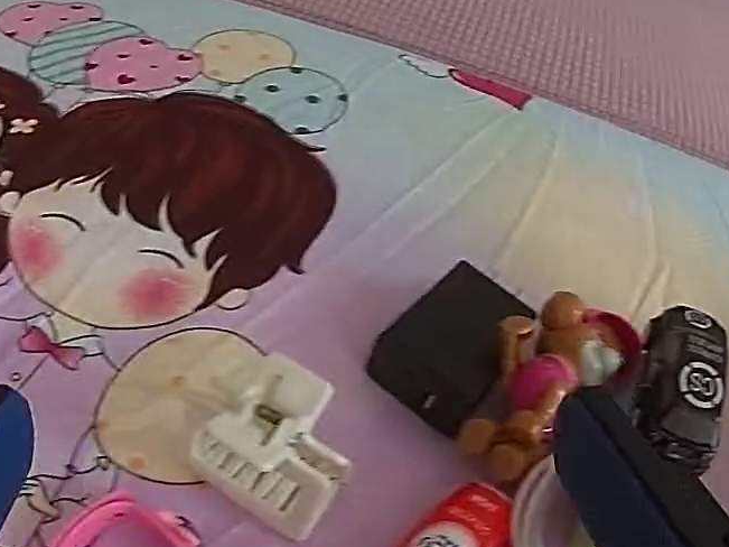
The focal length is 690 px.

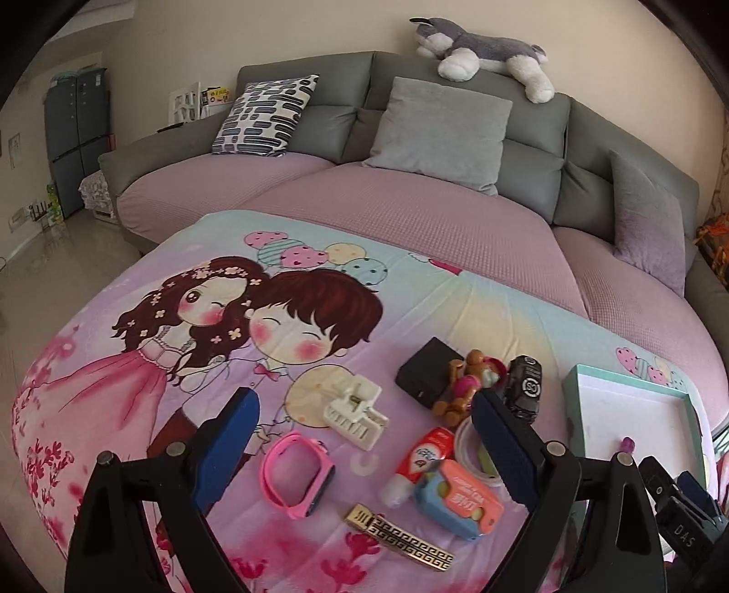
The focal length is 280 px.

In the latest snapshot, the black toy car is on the right.
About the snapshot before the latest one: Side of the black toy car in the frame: right.
